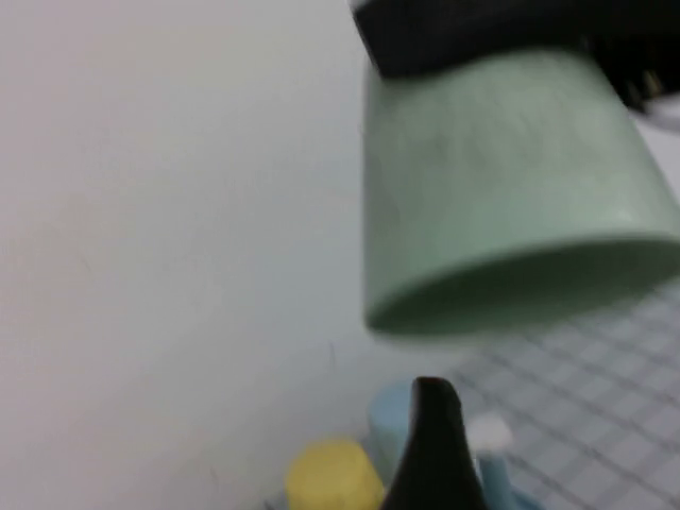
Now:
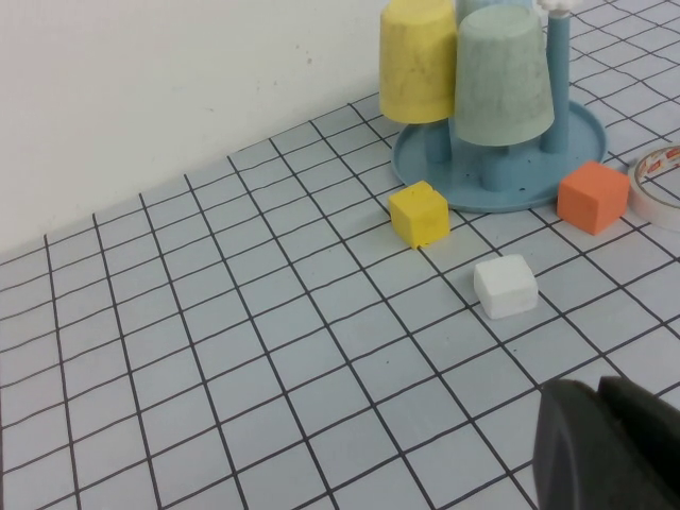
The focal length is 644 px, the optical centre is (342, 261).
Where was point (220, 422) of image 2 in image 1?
out of view
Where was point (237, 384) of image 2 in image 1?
out of view
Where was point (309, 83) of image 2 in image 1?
[226, 495]
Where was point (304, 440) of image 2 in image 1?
out of view
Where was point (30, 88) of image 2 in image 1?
out of view
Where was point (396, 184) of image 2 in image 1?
out of view
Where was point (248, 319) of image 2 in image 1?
out of view
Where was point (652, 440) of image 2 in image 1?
on the gripper
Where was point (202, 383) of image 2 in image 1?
out of view
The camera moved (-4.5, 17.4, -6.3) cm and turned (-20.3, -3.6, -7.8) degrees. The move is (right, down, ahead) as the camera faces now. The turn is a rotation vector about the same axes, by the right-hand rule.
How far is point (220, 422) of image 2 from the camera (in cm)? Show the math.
In image 1: out of view, so can't triangulate
Depth ~ 43.6 cm
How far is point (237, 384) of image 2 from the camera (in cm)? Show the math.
In image 1: out of view, so can't triangulate
Depth ~ 45.7 cm
